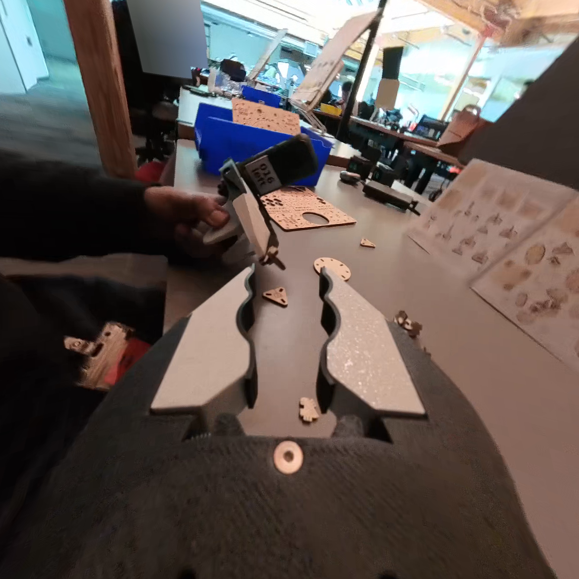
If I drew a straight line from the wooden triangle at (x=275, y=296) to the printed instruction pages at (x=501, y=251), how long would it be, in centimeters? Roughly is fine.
About 36 cm
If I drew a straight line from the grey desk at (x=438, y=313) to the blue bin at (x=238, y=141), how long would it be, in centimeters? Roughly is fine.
About 48 cm
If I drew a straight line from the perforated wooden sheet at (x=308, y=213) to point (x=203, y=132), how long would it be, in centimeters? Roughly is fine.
About 25 cm
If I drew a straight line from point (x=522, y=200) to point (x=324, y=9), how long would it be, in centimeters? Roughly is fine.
About 658 cm
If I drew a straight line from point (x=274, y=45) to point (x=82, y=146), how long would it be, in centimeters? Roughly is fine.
About 207 cm
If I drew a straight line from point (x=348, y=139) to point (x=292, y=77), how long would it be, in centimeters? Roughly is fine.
About 220 cm
